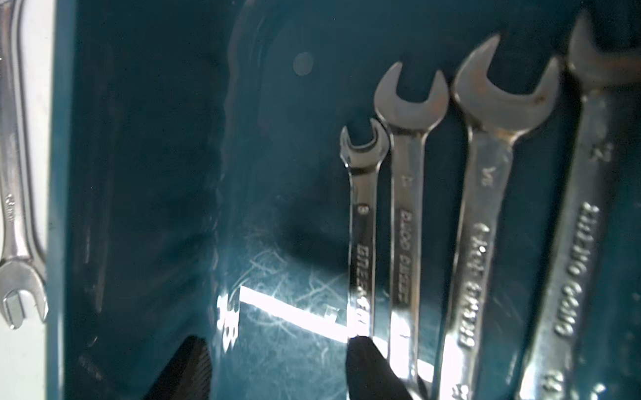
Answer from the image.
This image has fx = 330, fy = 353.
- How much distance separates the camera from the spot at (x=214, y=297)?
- 5.2 inches
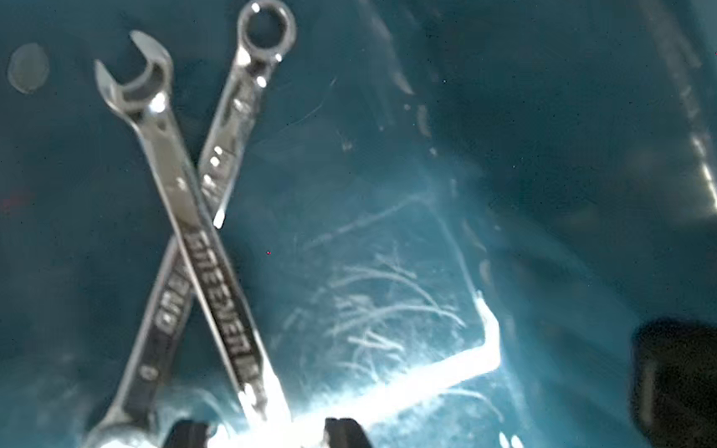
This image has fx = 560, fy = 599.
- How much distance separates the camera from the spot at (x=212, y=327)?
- 4.6 inches
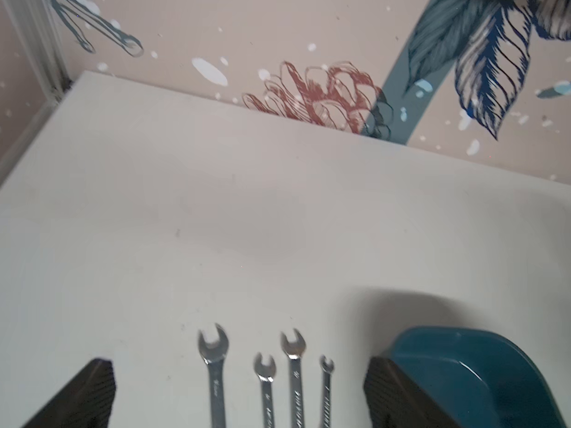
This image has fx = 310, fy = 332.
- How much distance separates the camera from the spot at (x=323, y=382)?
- 14.1 inches
